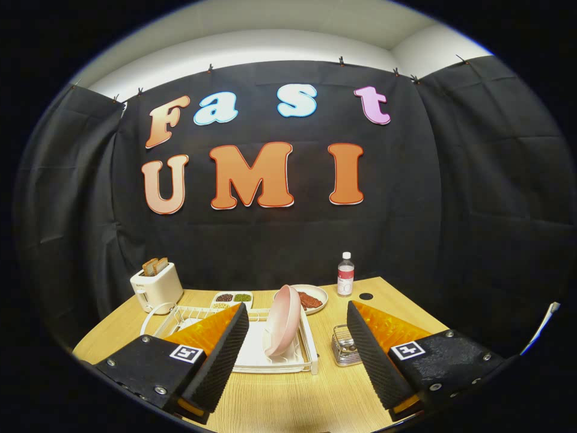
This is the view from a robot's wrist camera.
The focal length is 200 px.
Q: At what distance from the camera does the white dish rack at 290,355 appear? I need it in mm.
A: 354 mm.
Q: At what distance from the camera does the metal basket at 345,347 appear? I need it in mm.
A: 299 mm.
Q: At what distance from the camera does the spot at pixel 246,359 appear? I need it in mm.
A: 334 mm.
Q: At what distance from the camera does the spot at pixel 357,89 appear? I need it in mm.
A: 754 mm.
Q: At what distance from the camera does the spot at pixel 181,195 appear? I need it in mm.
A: 780 mm.
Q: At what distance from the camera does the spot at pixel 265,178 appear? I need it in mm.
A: 785 mm.
